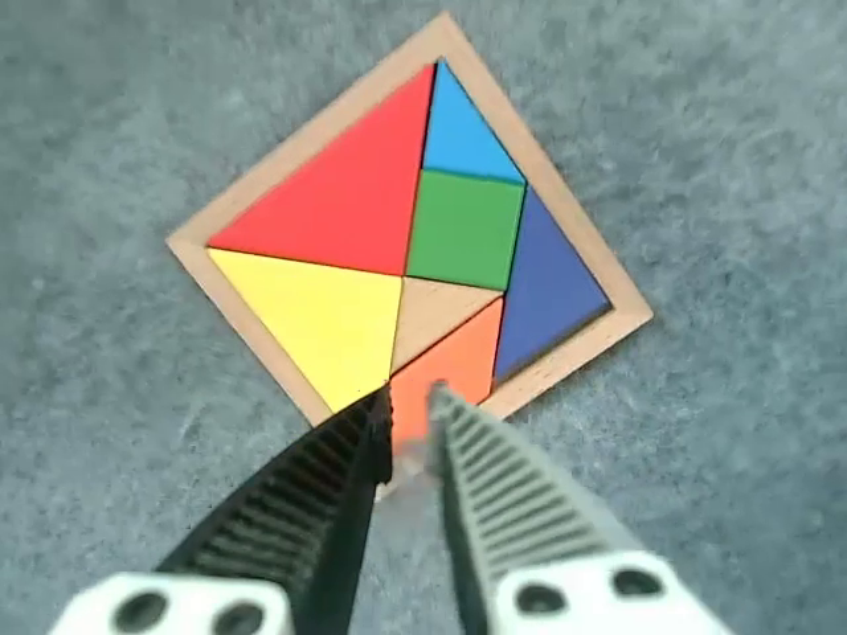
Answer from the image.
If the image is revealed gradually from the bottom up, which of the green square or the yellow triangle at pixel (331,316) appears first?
The yellow triangle
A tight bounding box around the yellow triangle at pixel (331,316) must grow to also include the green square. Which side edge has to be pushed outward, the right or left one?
Right
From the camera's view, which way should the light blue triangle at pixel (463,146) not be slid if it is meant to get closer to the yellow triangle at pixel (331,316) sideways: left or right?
Right
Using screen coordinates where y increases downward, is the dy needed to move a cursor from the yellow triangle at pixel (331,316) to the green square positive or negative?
Negative
